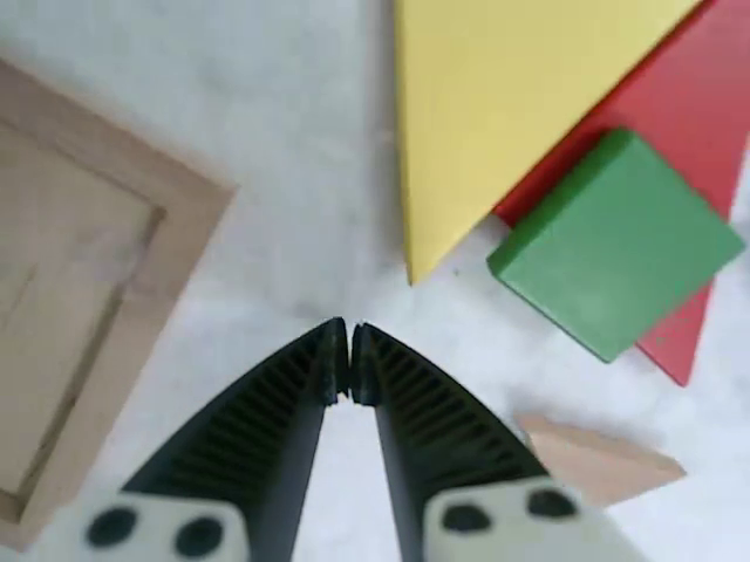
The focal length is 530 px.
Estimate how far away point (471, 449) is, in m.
0.09
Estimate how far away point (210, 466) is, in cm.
8.9
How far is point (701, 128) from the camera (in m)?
0.12
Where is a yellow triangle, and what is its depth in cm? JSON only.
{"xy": [516, 105], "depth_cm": 12.2}
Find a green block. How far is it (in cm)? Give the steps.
Pixel: (615, 240)
Edges: (548, 319), (684, 180)
Span in pixels = √((684 − 548)² + (319 − 180)²) = 194 px
Physical span ≈ 4.2 cm
Distance = focal length × physical span ÷ span in pixels = 530 × 4.2 ÷ 194 = 11.5 cm
